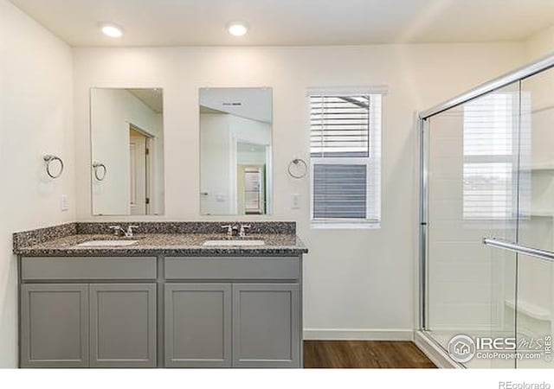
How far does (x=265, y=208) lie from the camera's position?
10.5 feet

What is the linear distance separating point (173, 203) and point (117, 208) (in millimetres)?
464

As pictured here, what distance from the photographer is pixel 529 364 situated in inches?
94.3

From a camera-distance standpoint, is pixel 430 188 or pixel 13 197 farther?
pixel 430 188

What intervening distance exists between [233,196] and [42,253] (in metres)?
1.38

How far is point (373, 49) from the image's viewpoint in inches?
125

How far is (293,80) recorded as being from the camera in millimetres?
3184

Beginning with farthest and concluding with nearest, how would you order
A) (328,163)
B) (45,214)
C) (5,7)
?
1. (328,163)
2. (45,214)
3. (5,7)

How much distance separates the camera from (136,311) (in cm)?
248

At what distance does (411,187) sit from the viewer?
3.19m

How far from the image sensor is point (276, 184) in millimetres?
3186

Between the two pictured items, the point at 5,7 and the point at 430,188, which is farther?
the point at 430,188

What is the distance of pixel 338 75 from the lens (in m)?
3.18

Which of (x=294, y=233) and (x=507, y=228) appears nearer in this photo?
(x=507, y=228)

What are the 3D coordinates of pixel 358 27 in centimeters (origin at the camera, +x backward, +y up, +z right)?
(-281, 121, 59)

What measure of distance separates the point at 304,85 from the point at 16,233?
90.6 inches

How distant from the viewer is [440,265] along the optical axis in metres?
3.03

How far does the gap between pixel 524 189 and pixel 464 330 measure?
110cm

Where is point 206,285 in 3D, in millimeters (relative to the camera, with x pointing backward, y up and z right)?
(-2467, -578, -447)

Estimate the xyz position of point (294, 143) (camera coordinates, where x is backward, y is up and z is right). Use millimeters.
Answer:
(-3191, 422, 145)

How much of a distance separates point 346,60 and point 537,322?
2322 mm

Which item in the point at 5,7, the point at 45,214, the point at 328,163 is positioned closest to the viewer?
the point at 5,7

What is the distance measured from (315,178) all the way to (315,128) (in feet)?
1.36
